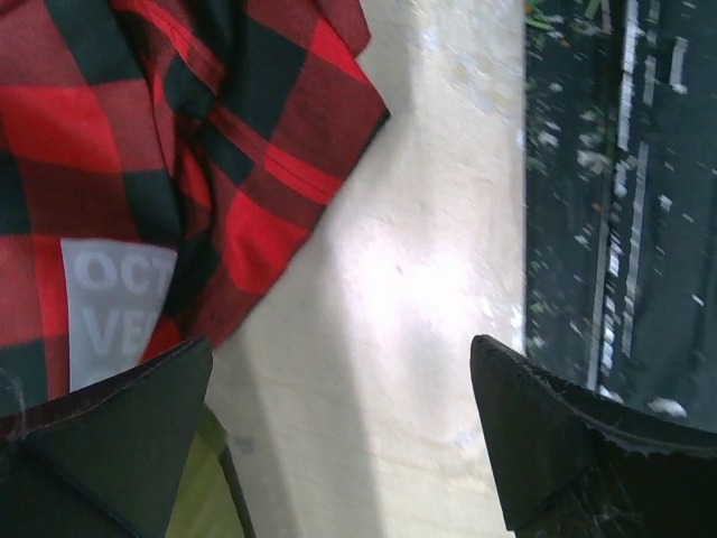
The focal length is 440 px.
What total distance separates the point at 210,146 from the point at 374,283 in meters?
0.106

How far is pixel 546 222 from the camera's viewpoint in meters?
0.215

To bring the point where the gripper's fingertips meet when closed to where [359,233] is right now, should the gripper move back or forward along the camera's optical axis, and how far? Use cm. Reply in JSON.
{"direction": "forward", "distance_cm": 8.1}

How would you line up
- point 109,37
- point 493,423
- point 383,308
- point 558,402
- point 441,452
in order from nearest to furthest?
point 558,402
point 493,423
point 109,37
point 383,308
point 441,452

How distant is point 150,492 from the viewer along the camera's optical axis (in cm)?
10.4

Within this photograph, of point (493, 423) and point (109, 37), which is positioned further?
point (109, 37)

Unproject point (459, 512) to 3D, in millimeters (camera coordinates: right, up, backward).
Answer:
(62, -155, -280)

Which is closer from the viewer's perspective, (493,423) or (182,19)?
(493,423)

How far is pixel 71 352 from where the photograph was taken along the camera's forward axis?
14.7 centimetres

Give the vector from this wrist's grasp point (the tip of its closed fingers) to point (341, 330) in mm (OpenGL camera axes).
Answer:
(-5, -8, -102)

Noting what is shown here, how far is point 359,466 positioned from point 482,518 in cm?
8.6

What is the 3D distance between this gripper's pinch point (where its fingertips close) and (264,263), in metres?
0.071

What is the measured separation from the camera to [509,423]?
0.112m

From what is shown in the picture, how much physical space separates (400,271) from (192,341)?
12.3 cm

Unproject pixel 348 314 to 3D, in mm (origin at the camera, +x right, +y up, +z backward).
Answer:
(-9, -23, -246)

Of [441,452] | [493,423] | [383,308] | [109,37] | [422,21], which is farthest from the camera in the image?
[441,452]

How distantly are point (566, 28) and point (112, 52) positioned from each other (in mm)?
188

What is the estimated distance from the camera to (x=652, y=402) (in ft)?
0.736

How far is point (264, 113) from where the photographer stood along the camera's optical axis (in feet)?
0.599

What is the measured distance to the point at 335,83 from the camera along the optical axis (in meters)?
0.178

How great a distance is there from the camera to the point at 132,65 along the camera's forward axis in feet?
0.549

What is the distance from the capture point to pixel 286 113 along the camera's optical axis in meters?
0.183

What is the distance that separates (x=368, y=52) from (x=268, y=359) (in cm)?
17.9

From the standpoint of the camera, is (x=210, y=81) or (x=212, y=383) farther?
(x=212, y=383)

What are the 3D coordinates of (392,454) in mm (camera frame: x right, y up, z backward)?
(18, -114, -274)

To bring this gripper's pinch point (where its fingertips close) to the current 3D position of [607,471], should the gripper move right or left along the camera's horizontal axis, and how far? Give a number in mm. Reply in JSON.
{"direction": "right", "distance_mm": 47}

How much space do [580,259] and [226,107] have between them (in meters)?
0.182
